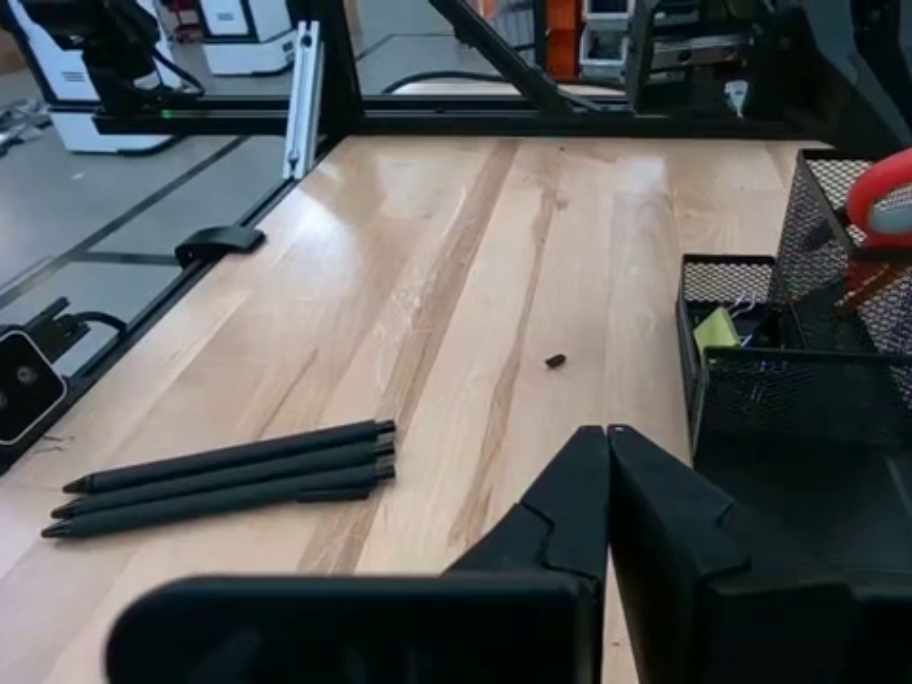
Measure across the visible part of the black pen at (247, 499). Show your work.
Real size ≈ 14.4 cm
Endpoints: (42, 534), (394, 475)
Size in the image = √((394 - 42)² + (534 - 475)²) = 357 px
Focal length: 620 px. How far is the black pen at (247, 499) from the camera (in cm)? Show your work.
Distance from the camera = focal length · real size / size in the image = 620 · 14.4 / 357 = 25.0 cm
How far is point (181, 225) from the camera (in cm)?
223.0
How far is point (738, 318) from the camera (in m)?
0.320
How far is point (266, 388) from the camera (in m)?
0.321
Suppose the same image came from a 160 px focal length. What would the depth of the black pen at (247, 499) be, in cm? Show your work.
Distance from the camera = focal length · real size / size in the image = 160 · 14.4 / 357 = 6.5 cm
